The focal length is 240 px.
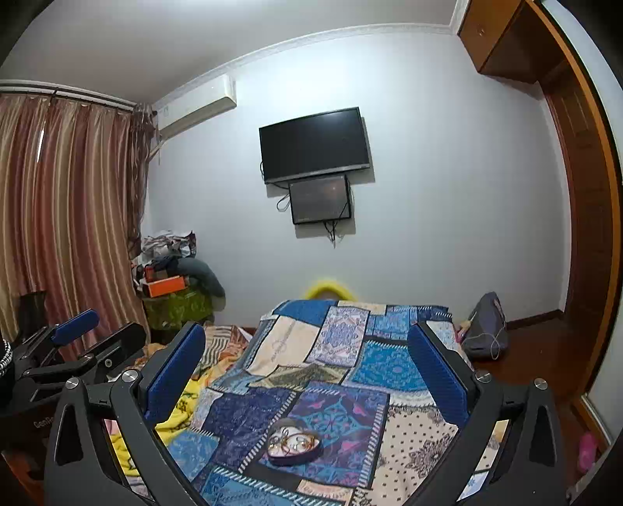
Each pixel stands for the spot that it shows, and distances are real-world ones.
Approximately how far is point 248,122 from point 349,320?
1645mm

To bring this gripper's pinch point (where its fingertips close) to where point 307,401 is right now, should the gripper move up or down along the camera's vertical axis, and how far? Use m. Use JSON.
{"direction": "down", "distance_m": 0.281}

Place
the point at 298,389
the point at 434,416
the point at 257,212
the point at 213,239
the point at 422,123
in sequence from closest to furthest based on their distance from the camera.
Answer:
1. the point at 434,416
2. the point at 298,389
3. the point at 422,123
4. the point at 257,212
5. the point at 213,239

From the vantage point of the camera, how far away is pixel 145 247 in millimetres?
1680

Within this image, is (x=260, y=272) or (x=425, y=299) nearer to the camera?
(x=425, y=299)

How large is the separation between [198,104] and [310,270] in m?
1.703

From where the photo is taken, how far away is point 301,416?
0.419 m

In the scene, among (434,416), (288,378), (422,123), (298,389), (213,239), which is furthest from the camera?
(213,239)

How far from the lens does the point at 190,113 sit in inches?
65.21

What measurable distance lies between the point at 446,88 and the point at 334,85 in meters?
0.847

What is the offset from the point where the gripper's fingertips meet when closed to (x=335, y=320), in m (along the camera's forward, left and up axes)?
(0.788, -0.122, -0.211)

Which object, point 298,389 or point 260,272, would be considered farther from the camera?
point 260,272

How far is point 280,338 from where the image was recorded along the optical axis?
0.832 metres

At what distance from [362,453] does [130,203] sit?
2.448 metres

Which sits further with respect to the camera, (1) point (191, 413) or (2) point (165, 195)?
(2) point (165, 195)

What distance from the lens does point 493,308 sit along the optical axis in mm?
1202

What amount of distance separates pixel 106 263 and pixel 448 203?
2.586 meters

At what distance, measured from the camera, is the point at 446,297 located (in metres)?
1.456

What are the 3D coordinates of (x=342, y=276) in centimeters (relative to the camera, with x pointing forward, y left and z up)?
(164.9, -26.8, -12.7)

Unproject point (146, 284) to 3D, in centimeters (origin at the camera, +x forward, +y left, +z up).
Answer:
(156.3, 120.4, -20.7)

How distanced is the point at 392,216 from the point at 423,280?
48.2cm

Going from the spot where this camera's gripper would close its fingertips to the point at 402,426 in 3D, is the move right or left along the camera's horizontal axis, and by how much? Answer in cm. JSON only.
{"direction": "right", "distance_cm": 18.8}

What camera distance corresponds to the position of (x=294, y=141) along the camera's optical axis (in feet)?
4.979

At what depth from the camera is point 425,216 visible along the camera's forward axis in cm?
142.3

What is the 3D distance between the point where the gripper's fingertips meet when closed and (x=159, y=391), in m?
0.083

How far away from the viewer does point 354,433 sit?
1.173 feet

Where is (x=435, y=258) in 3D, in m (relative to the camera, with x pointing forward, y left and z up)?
(1.442, -0.887, -0.003)
